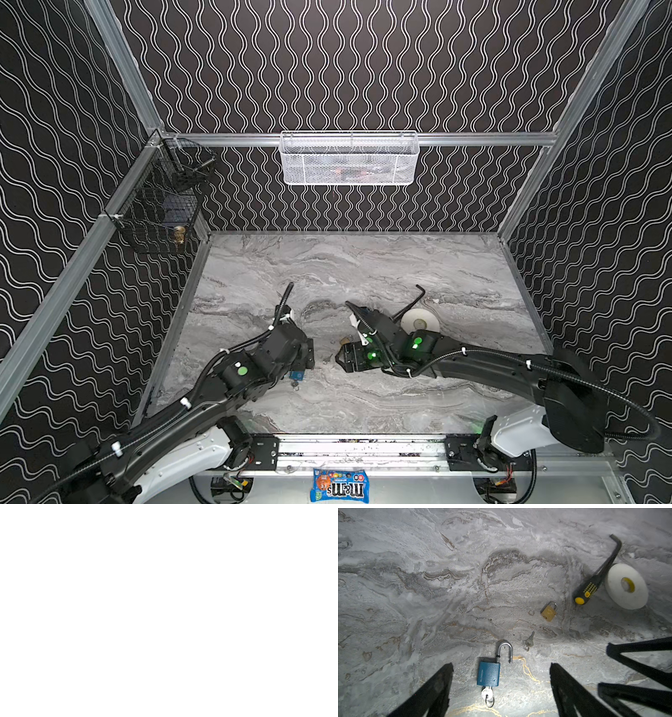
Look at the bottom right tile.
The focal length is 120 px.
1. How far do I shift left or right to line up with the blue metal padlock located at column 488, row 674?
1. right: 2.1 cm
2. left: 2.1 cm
2.
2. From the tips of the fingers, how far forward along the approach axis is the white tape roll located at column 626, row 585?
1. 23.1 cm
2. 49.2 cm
1.
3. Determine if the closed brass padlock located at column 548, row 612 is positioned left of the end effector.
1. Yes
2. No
2.
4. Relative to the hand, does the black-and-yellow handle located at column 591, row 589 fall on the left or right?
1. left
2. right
2.
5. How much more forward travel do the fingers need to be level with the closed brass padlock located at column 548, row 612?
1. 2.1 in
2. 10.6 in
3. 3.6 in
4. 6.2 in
4.
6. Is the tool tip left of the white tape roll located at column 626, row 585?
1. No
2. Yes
2.
